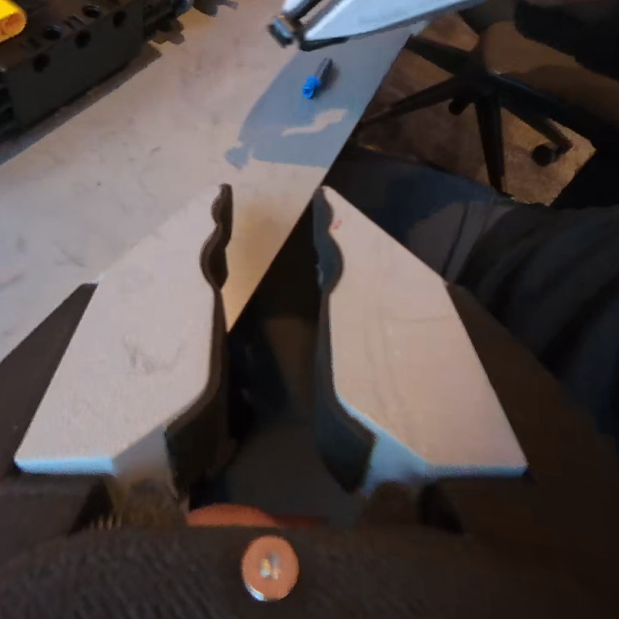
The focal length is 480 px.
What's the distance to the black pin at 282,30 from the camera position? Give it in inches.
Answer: 5.1 inches
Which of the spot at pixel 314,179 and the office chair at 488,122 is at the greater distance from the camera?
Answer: the office chair at 488,122
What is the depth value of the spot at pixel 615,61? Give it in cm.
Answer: 26.8 centimeters
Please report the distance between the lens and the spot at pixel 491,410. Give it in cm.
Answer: 7.6 centimeters
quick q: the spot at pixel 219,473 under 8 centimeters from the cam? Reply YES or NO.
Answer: NO
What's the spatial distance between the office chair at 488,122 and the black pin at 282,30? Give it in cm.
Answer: 107.0 centimeters
